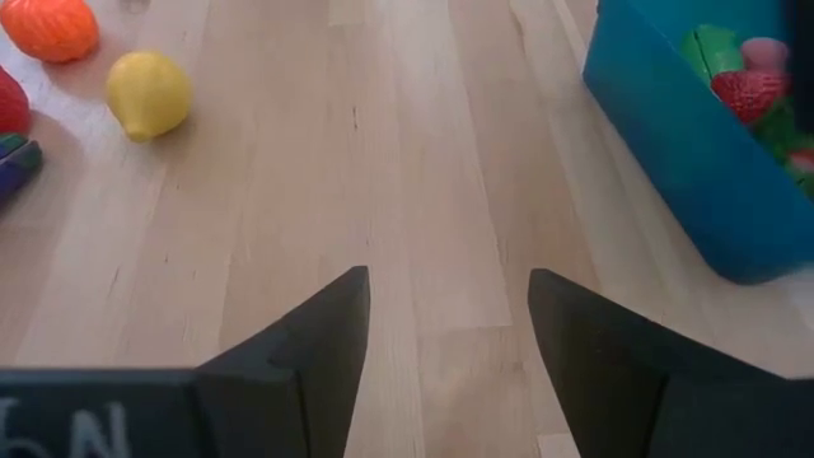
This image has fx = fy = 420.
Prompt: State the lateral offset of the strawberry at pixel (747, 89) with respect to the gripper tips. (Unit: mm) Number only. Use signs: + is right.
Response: 170

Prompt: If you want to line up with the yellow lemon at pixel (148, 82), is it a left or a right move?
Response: left

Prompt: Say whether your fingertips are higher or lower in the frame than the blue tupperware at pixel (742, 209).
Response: lower

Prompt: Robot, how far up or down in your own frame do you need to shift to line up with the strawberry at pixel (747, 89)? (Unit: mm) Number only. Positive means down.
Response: -47

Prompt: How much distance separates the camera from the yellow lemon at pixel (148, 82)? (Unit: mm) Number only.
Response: 232

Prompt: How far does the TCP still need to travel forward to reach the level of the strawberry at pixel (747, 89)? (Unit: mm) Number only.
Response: 133

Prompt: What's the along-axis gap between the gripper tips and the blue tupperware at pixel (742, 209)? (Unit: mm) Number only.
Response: 89

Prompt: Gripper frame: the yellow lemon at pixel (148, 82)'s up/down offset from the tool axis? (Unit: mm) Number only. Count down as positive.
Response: -51

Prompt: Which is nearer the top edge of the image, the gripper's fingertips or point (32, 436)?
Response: the gripper's fingertips

